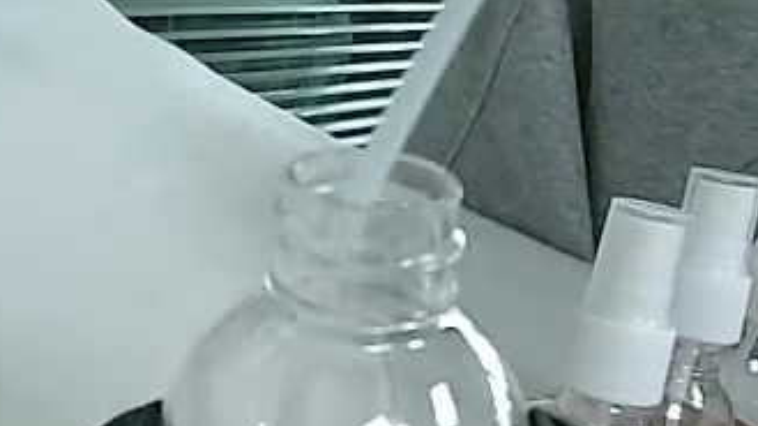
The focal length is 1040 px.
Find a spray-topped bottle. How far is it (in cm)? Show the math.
Position in the image: (607, 399)
Endpoints: (577, 346), (671, 354)
Span in pixels = √((671 - 577)² + (354 - 346)²) = 94 px
Real span ≈ 1.8 cm
Distance = focal length × real span / span in pixels = 1040 × 1.8 / 94 = 19.9 cm
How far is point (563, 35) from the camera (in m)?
0.480
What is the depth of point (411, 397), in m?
0.127
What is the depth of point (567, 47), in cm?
48.2
